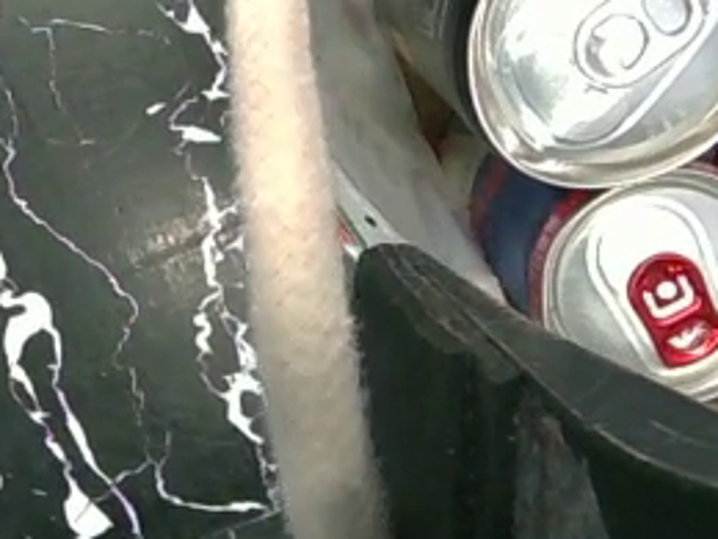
Question: If I'm looking through this camera, how far away is the cream looped handle @ column 296, row 189? Report lengths in centimeters.
Answer: 13.3 cm.

Question: Say whether the silver-topped beverage cans @ column 614, row 37 is located less than 14 cm from the camera that shot this.
Answer: No.

Question: Judging from the image, how far is the silver-topped beverage cans @ column 614, row 37 from the cream looped handle @ column 296, row 189? Report lengths in centimeters.
Answer: 9.3 cm.

Question: Which one is more in the foreground, pixel column 84, row 62 or pixel column 515, row 440?
Answer: Pixel column 515, row 440.

Question: camera to pixel column 67, row 512 distance pls
Report lengths in centimeters.
Answer: 38.6 cm.

Question: What's the straight distance from pixel column 567, row 9 over to pixel column 636, row 313? Report lengths in centimeters.
Answer: 6.8 cm.

Question: What is the distance between the camera and pixel column 644, row 507? Report lengths in centimeters.
Answer: 7.7 cm.

Question: Depth of pixel column 636, row 313 from the viewer? Report lengths in centimeters.
Answer: 23.7 cm.

